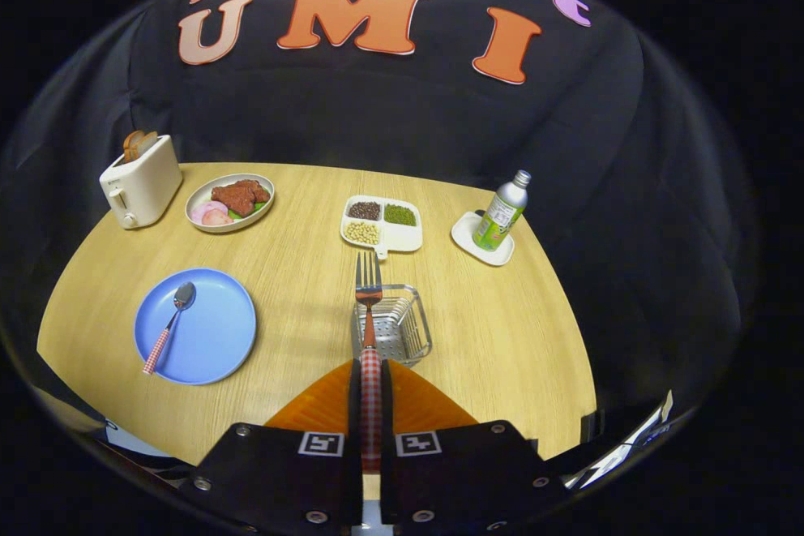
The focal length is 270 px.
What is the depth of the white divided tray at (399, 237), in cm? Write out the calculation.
True span: about 15.5 cm
Opposite edges: (341, 223), (421, 234)
Apparent span = sqrt((421 - 341)^2 + (234 - 223)^2) = 81 px
Depth = focal length * true span / apparent span = 270 * 15.5 / 81 = 51.7 cm
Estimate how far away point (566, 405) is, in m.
0.278
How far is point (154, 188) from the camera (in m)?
0.411
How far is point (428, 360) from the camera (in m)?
0.335
